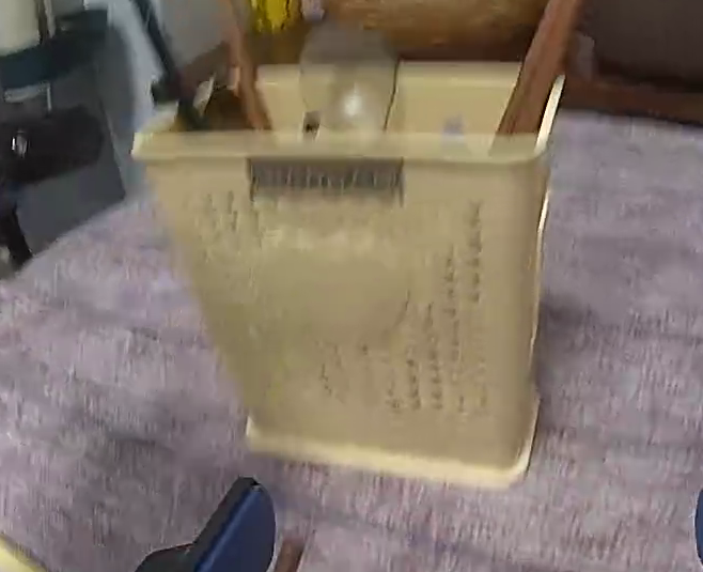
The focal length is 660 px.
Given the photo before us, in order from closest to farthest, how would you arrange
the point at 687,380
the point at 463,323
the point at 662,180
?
the point at 463,323
the point at 687,380
the point at 662,180

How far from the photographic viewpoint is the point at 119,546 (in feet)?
0.89

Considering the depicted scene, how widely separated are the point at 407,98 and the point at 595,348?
170 mm

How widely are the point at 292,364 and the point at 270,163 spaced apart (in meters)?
0.09

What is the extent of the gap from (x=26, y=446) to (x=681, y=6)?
2.249 feet

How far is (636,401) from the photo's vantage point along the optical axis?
0.954 feet

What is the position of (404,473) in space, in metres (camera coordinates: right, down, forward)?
(0.022, 0.082, 0.280)

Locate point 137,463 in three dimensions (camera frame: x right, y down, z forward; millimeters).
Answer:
(-110, 86, 310)

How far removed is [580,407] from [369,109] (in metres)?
0.17

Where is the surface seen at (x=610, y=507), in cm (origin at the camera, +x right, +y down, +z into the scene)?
(10.5, 9.2, 24.6)

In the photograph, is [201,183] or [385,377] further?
[385,377]

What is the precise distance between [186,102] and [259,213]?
0.201ft

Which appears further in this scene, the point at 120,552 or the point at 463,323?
the point at 120,552

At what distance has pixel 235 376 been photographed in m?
0.28

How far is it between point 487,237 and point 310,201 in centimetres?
5.7

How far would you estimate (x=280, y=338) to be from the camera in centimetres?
25.6

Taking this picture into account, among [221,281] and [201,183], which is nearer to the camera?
[201,183]

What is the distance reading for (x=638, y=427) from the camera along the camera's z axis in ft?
0.91

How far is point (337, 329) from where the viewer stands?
24.1 cm

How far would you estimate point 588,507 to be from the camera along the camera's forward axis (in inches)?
9.79

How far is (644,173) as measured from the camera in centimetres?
47.4

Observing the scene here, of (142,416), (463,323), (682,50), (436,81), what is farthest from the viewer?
(682,50)

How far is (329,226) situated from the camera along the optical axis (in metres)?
0.21
